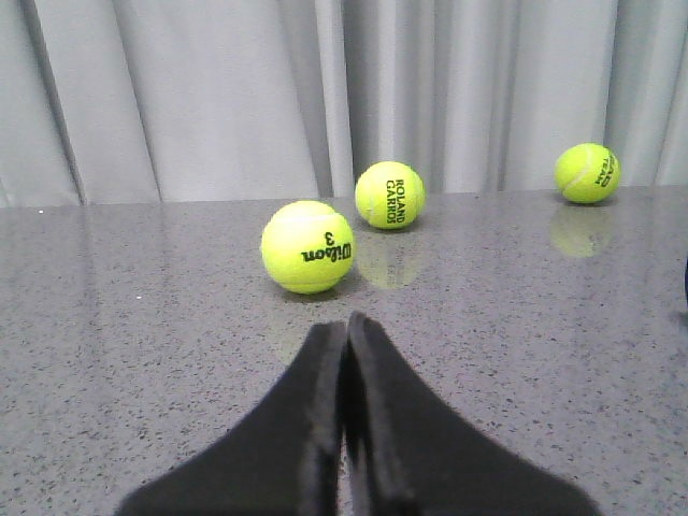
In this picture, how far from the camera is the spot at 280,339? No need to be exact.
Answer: 0.33 meters
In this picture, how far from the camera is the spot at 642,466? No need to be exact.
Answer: 0.22 meters
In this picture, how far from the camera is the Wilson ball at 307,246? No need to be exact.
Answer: 0.36 meters
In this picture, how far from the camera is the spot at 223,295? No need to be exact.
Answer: 0.40 meters
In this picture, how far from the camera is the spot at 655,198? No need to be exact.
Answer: 0.61 meters
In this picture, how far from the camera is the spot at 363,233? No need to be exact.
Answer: 0.53 meters
